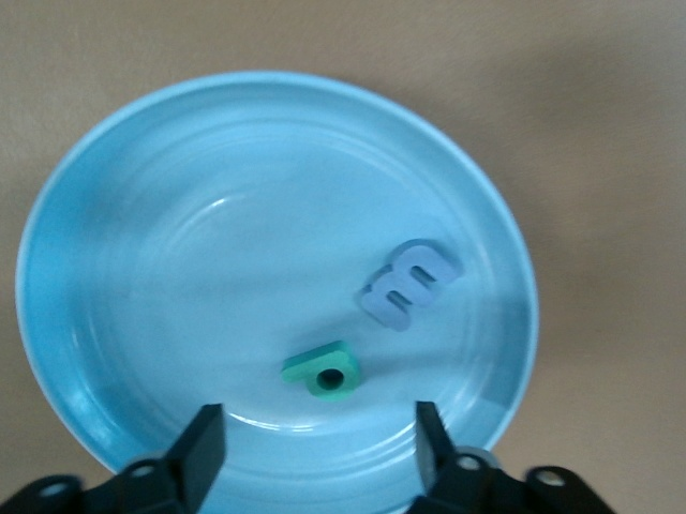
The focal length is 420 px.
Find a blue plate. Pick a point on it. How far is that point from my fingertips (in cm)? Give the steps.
Where the fingertips would meet: pixel (320, 418), depth ≈ 16.4 cm
Blue plate: pixel (129, 193), depth ≈ 15.7 cm
Ahead = object depth − fingertip depth = 15.7 − 16.4 = -0.7 cm
Right of the fingertips ≈ -7.2 cm
Down from the fingertips ≈ -8.8 cm
Distance = √(ahead² + right² + down²) = √((-0.7)² + (-7.2)² + (-8.8)²) = 11.4 cm
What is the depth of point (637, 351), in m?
0.186
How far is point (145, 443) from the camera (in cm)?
19.0
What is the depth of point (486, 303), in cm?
16.9
